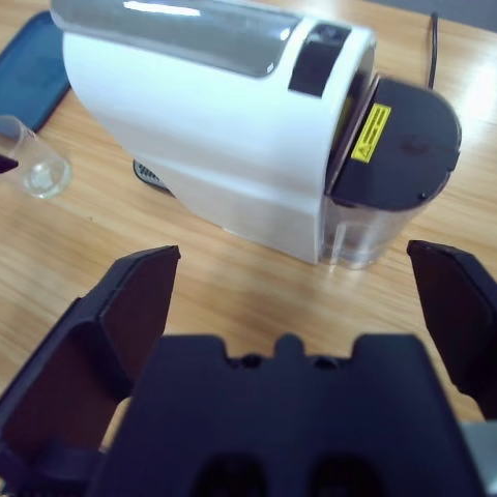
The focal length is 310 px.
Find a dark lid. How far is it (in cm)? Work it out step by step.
Pixel: (402, 171)
Edges: (358, 135), (448, 174)
Size in the image = √((448 - 358)² + (174 - 135)²) = 98 px
Actual size ≈ 6.4 cm
Distance from the camera = focal length × actual size / size in the image = 310 × 6.4 / 98 = 20.2 cm
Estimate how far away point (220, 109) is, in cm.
18.0
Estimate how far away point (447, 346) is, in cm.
9.4
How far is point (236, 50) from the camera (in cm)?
17.1
